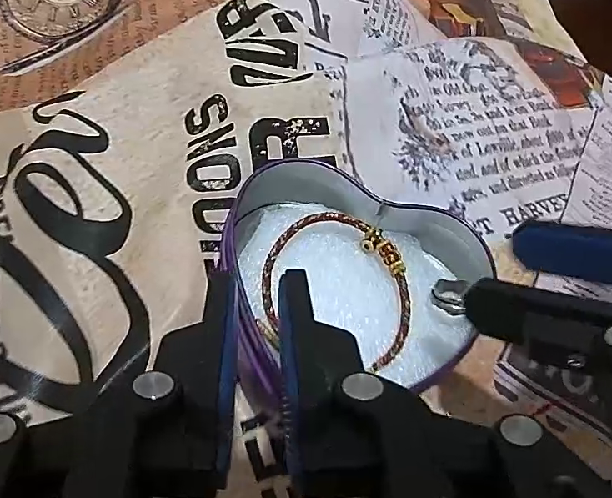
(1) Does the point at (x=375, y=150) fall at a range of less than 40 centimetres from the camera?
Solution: yes
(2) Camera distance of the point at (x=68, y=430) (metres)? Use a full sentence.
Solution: The depth of the point at (x=68, y=430) is 0.074 metres.
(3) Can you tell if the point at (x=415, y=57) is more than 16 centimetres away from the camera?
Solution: yes
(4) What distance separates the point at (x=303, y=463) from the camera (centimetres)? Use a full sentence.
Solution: In this image, the depth of the point at (x=303, y=463) is roughly 7.6 centimetres.
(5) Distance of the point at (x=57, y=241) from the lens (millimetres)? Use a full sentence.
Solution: In camera coordinates, the point at (x=57, y=241) has a depth of 203 millimetres.
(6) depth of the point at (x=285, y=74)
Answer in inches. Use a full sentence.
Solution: From where the picture was taken, the point at (x=285, y=74) is about 9.6 inches away.
